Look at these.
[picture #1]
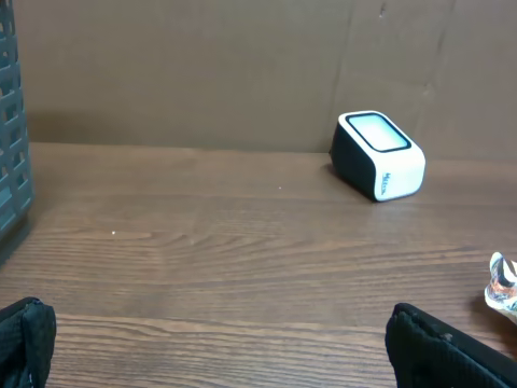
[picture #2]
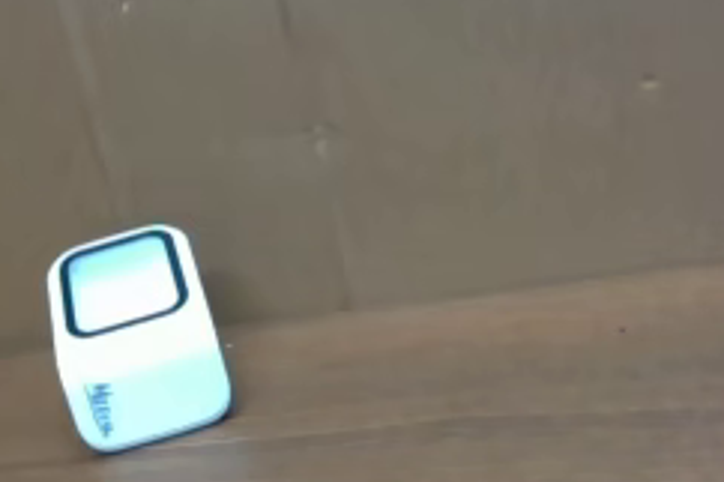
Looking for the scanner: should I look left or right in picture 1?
right

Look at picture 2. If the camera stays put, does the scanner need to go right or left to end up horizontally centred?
right

